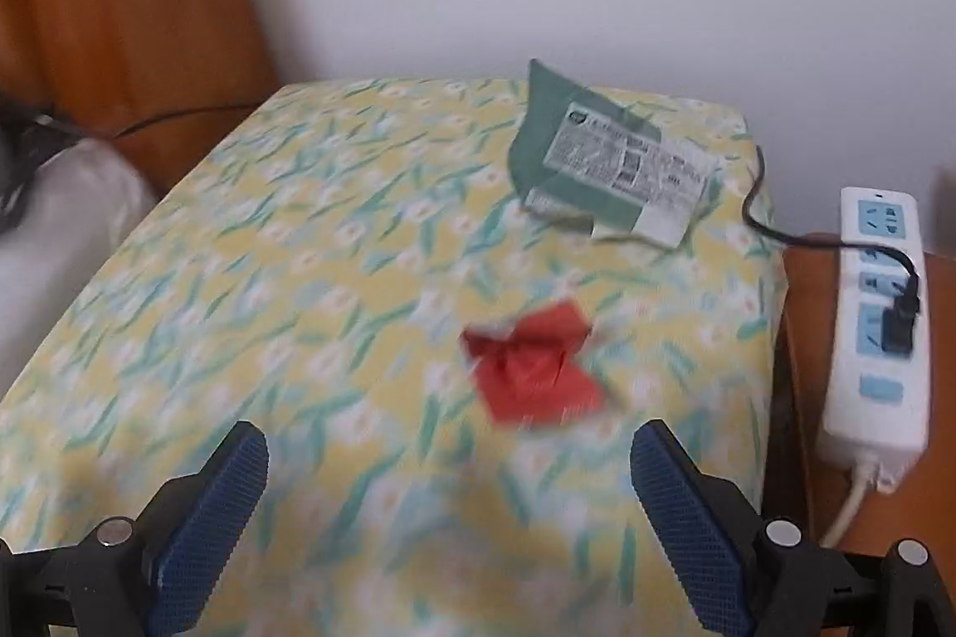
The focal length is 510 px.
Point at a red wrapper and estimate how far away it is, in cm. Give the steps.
Pixel: (532, 368)
Opposite edges: (475, 386), (575, 357)
Apparent size = sqrt((575 - 475)**2 + (386 - 357)**2) = 104 px
Real size ~ 4.0 cm
Distance from the camera = focal length * real size / apparent size = 510 * 4.0 / 104 = 19.6 cm
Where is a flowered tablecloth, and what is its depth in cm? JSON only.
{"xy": [365, 492], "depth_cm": 18.0}
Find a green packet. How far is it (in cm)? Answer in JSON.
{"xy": [603, 159], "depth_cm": 20.5}
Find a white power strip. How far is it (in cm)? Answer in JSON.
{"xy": [875, 317], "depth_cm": 19.6}
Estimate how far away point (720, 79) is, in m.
0.33
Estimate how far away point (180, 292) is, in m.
0.27
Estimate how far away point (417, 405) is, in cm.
20.2
